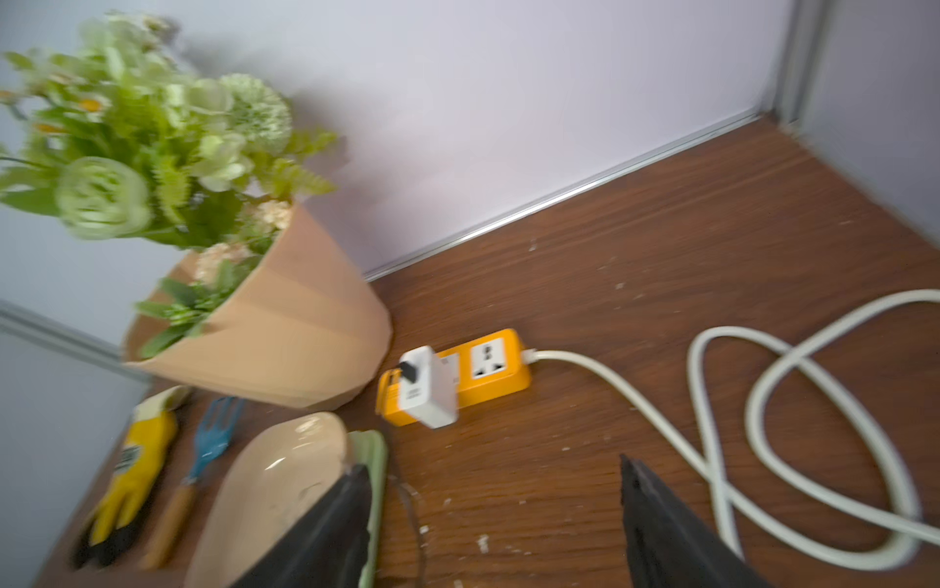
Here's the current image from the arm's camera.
**Question:** distance from fingertips to the white charger? Reply in plain English.
**Answer:** Distance from the fingertips to the white charger: 7.3 inches.

